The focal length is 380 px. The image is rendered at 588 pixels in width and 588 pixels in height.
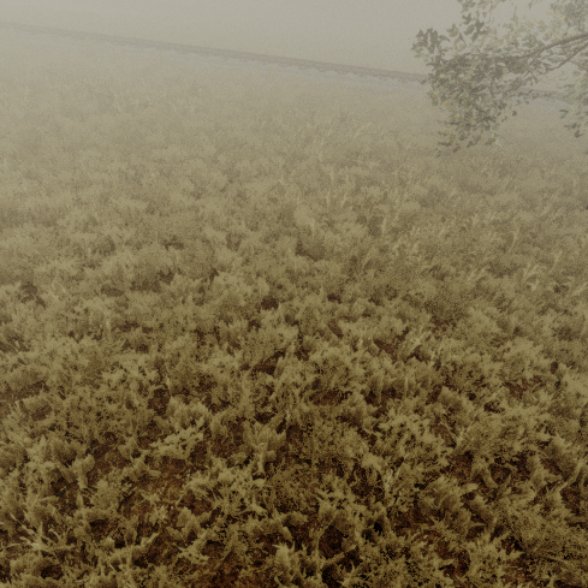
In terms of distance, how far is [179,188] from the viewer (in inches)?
338

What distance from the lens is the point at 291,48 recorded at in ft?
91.3

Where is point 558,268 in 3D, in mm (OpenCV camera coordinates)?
(5055, -479, 7622)

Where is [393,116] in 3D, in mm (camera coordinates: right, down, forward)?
(4073, -7324, 16164)

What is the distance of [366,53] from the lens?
31.0m

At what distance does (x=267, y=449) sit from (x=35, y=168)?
850 centimetres

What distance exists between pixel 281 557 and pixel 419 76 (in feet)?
81.8

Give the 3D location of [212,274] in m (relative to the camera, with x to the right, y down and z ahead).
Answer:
(-1.45, -0.34, 6.73)

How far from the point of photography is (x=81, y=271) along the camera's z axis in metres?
6.19

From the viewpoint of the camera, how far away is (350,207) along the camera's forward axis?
28.2ft

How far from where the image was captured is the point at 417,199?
9615mm

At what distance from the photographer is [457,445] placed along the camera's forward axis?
439cm

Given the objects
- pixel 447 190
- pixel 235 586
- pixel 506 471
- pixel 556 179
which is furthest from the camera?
pixel 556 179

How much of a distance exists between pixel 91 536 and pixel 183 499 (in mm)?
837

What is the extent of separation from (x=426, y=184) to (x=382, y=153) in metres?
2.15

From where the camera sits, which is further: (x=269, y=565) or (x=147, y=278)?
(x=147, y=278)

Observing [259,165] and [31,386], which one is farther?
[259,165]

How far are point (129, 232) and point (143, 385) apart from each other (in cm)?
323

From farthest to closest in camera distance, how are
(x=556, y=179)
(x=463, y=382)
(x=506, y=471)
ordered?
(x=556, y=179)
(x=463, y=382)
(x=506, y=471)

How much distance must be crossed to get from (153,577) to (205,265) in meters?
4.32

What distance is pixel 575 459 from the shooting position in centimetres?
441

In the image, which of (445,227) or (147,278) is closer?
(147,278)

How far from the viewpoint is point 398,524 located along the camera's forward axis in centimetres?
384
